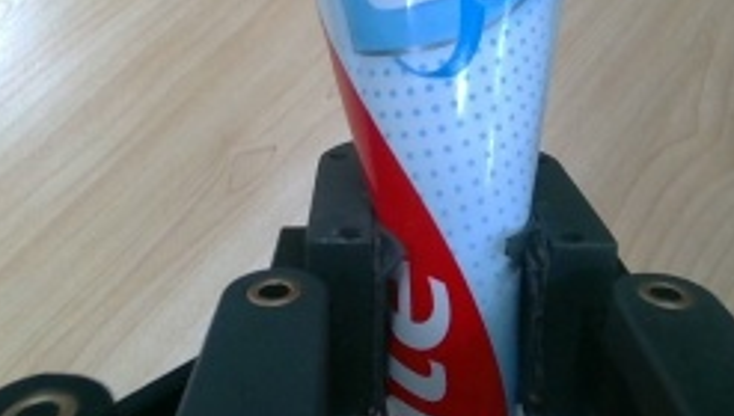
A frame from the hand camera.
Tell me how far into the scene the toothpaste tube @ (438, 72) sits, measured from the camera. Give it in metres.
Roughly 0.08 m
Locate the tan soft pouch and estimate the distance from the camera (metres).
Tan soft pouch not found
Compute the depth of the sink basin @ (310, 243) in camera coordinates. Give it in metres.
Not in frame
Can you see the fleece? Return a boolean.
False
